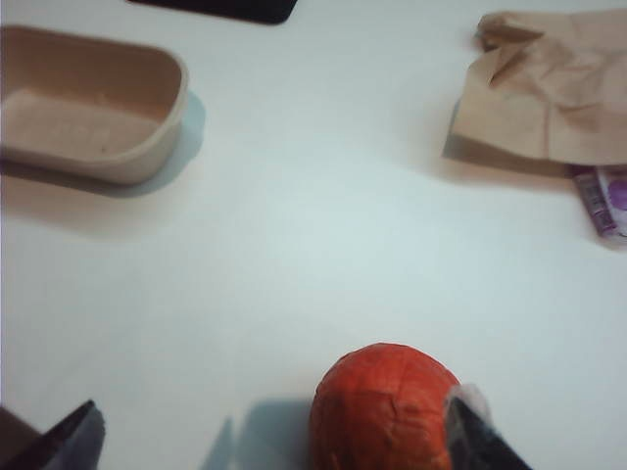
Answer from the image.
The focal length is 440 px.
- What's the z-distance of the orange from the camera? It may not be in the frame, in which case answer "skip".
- 18.0 cm.
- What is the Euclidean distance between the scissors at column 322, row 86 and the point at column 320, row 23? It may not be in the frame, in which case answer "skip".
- skip
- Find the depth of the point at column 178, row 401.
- It's 25.0 cm away.
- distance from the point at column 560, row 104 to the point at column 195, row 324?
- approx 29.6 cm
